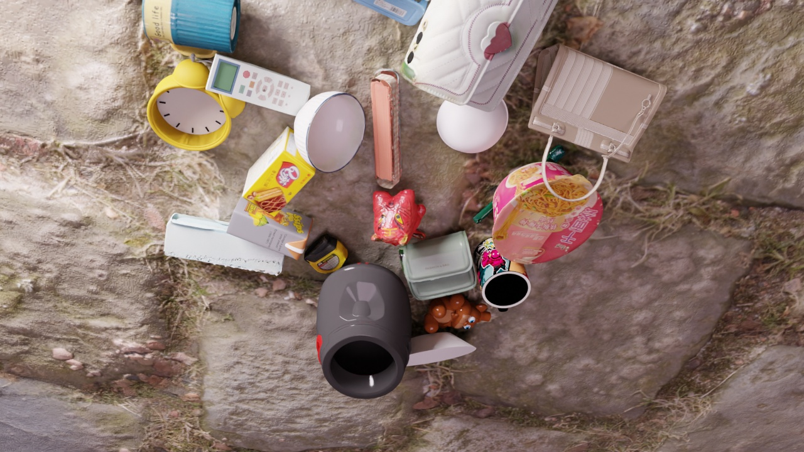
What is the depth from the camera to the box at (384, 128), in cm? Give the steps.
Edges: (384, 69), (386, 188)
Real span across the line of sight ~ 18.2 cm
Span in the image = sqrt((386 - 384)**2 + (188 - 69)**2) = 119 px
Focal length ~ 580 px
Depth = focal length * real span / span in the image = 580 * 18.2 / 119 = 88.7 cm
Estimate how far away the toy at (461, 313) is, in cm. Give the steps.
Edges: (423, 321), (491, 314)
Real span across the line of sight ~ 12.7 cm
Span in the image = sqrt((491 - 423)**2 + (321 - 314)**2) = 68 px
Depth = focal length * real span / span in the image = 580 * 12.7 / 68 = 108.3 cm
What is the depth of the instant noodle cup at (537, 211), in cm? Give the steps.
Edges: (493, 210), (603, 210)
Real span across the line of sight ~ 17.8 cm
Span in the image = 603 - 493 = 110 px
Depth = focal length * real span / span in the image = 580 * 17.8 / 110 = 93.9 cm
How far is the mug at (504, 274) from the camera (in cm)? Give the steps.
Edges: (486, 239), (513, 307)
Real span across the line of sight ~ 12.8 cm
Span in the image = sqrt((513 - 486)**2 + (307 - 239)**2) = 73 px
Depth = focal length * real span / span in the image = 580 * 12.8 / 73 = 101.7 cm
